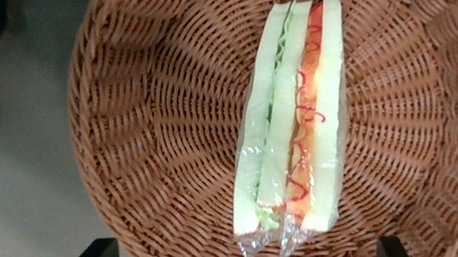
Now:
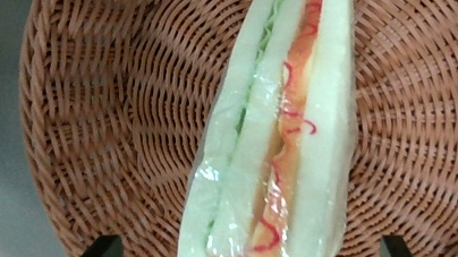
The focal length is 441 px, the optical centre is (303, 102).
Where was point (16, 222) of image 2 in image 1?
[36, 203]
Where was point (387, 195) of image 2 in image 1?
[362, 168]
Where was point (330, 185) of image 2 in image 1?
[337, 156]
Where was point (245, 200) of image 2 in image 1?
[279, 168]
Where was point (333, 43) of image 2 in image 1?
[333, 57]
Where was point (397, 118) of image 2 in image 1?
[371, 110]
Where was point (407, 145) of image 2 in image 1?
[378, 130]
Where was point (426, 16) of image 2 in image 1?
[393, 34]
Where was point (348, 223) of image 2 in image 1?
hidden
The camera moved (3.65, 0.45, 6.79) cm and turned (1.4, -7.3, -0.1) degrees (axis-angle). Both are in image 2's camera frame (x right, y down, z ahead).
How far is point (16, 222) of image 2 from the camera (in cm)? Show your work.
In image 1: (36, 203)
Lens distortion: small
With the camera's turn undone = (36, 203) rotated by (-1.4, 7.3, 0.1) degrees = (106, 207)
Disparity in x = 106 - 16 = 90 px
Pixels from centre = 106 - 303 = -197 px
Depth = (focal length * move right - pixels from centre * move ahead) / disparity = (441 * 3.65 - (-197) * 6.79) / 90 = (1609.65 - (-1337.63)) / 90 = 2947.28 / 90 = 32.7 cm
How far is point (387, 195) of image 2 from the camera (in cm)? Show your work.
In image 1: (362, 168)
Lens distortion: small
With the camera's turn undone = (362, 168) rotated by (-1.4, 7.3, 0.1) degrees = (421, 181)
Disparity in x = 421 - 387 = 34 px
Pixels from centre = 421 - 303 = 118 px
Depth = (focal length * move right - pixels from centre * move ahead) / disparity = (441 * 3.65 - 118 * 6.79) / 34 = (1609.65 - 801.22) / 34 = 808.43 / 34 = 23.8 cm
